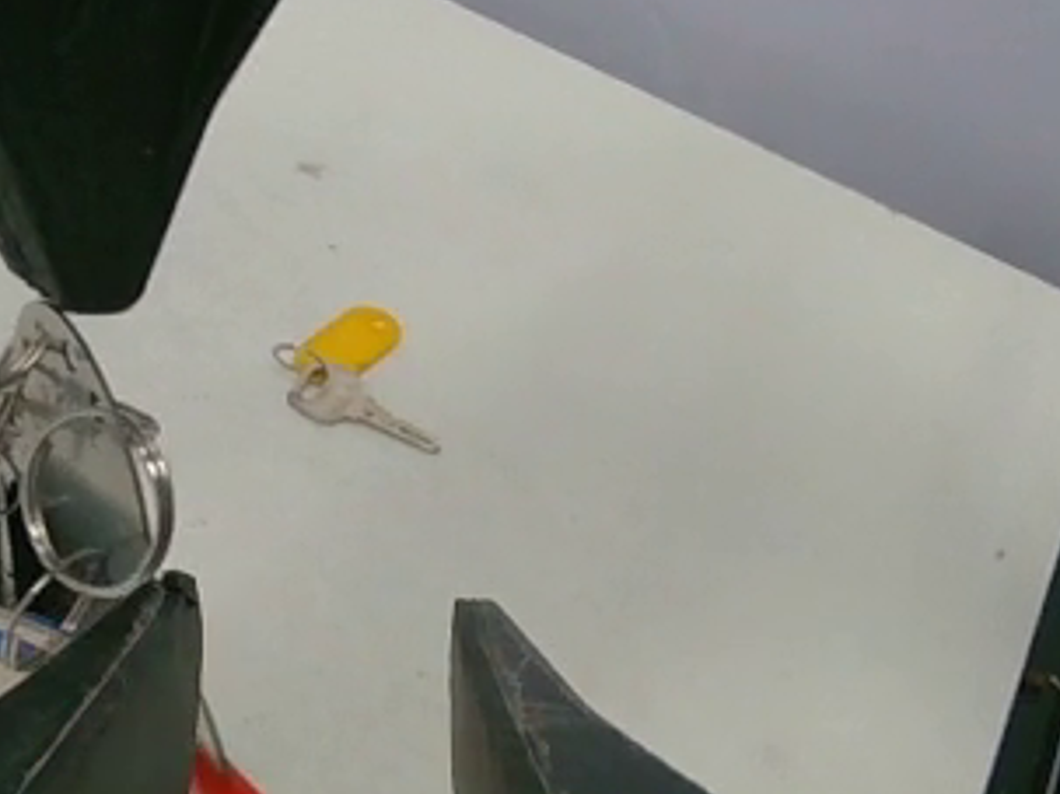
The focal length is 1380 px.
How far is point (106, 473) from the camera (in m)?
0.178
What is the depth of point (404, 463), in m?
0.451
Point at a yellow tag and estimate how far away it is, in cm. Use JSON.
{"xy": [358, 341], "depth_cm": 48.6}
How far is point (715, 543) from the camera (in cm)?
45.3
